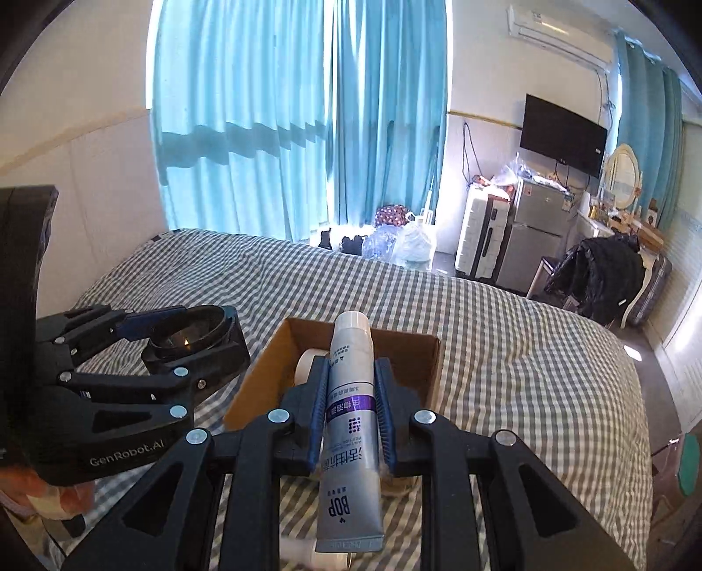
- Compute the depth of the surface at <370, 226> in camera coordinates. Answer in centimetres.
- 237.2 cm.
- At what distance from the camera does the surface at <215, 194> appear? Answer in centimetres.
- 110.0 cm.
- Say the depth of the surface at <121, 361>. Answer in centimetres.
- 38.3 cm.
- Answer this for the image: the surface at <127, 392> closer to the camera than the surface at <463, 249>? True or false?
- True.
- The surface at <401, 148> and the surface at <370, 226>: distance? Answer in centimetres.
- 76.0 cm.
